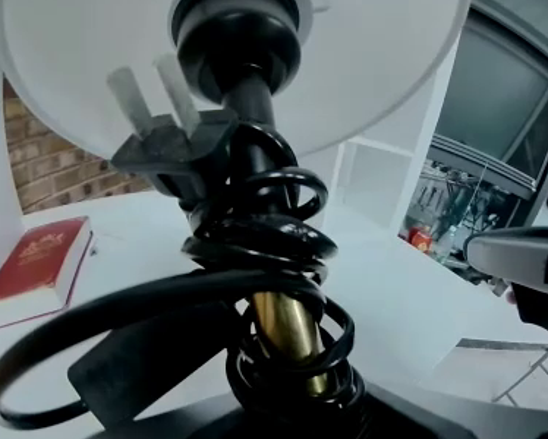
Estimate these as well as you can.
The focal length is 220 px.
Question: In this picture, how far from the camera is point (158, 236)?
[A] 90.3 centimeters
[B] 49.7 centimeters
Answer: B

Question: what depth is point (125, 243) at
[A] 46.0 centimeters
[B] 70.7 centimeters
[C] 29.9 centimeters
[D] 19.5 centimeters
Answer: A

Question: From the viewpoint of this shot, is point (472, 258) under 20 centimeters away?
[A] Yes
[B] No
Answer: A

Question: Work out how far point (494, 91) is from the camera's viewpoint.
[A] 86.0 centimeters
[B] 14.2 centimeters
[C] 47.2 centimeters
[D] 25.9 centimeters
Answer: A

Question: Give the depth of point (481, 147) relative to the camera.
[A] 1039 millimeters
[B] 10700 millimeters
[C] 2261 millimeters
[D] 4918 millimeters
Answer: A

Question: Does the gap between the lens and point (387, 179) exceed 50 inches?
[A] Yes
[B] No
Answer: B

